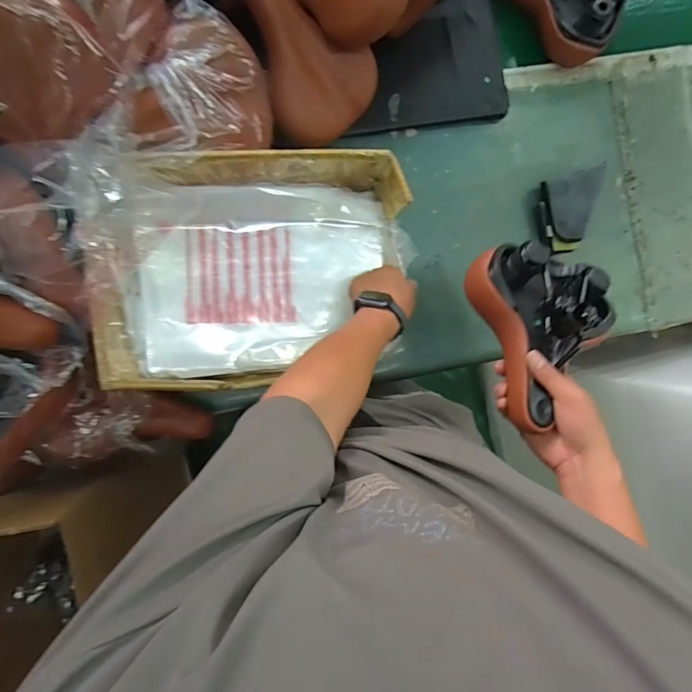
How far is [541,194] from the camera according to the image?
2.624 ft

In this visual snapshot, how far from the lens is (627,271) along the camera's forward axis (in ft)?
2.765

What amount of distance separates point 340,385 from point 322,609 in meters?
0.256

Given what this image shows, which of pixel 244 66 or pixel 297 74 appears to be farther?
pixel 297 74

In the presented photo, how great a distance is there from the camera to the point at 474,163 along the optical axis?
32.12 inches

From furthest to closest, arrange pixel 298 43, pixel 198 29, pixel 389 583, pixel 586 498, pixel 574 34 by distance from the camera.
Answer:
pixel 574 34 → pixel 298 43 → pixel 198 29 → pixel 586 498 → pixel 389 583

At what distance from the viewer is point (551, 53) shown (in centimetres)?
80.7

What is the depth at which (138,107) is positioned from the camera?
22.46 inches

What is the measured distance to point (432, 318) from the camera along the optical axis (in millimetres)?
821

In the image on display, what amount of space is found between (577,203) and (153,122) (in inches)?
28.29

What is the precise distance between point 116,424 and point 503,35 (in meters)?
0.992

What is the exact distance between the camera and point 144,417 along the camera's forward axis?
0.615m

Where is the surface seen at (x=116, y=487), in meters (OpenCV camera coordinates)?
(-0.324, 0.200, 0.610)

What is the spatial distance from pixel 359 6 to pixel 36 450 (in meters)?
0.757

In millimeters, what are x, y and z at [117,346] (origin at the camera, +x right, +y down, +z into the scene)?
(-306, 0, 577)

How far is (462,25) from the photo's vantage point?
2.592 ft

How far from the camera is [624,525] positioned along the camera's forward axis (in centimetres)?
43.1

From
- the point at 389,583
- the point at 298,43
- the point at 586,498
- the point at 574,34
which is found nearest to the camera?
the point at 389,583

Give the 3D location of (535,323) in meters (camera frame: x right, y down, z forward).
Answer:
(0.239, -0.028, 0.543)

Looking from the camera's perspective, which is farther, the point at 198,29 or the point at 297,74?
the point at 297,74

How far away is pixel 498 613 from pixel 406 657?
0.154 feet

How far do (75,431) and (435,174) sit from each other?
728 mm
